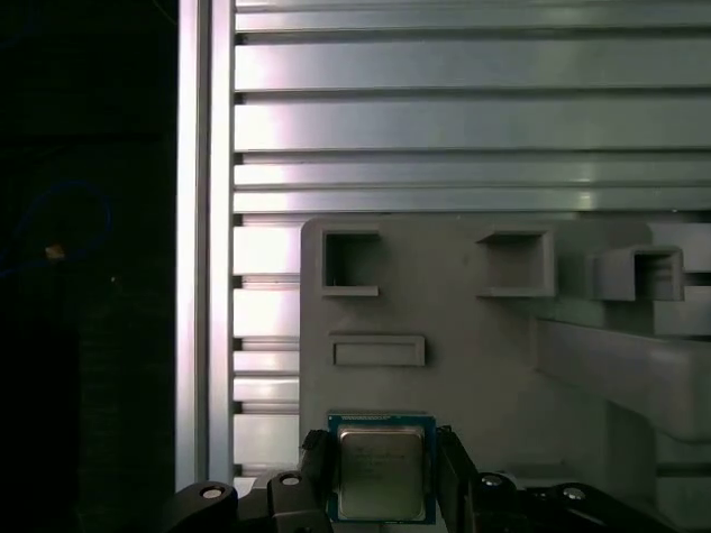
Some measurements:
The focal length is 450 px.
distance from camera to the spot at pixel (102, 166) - 46.1 inches
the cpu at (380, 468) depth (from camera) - 5.7 inches
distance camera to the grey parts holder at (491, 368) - 10.7 inches
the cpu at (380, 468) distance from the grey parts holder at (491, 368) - 5.8 inches
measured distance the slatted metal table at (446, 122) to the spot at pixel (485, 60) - 1.9 inches
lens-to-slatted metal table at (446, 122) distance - 11.3 inches
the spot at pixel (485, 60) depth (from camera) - 11.3 inches
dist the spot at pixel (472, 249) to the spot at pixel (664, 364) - 5.6 inches
